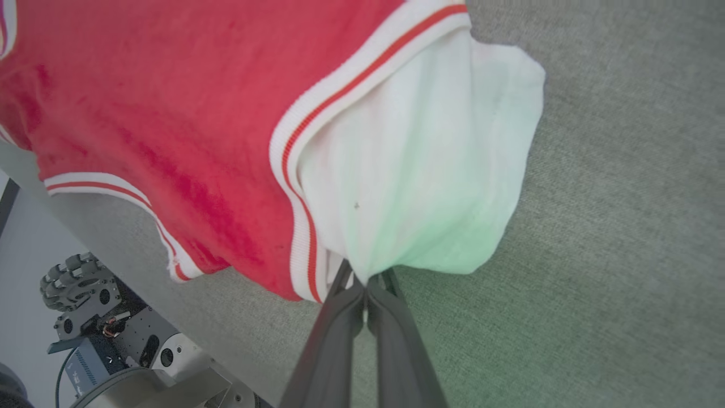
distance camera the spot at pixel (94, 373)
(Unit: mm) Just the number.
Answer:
473
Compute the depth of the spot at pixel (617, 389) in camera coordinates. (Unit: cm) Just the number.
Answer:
11.0
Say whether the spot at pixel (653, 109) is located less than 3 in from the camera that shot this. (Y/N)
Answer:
N
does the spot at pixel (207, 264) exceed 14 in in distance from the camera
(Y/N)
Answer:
N
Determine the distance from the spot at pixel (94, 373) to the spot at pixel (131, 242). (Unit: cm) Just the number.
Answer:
49.5
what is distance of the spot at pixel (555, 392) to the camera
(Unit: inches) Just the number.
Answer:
4.5
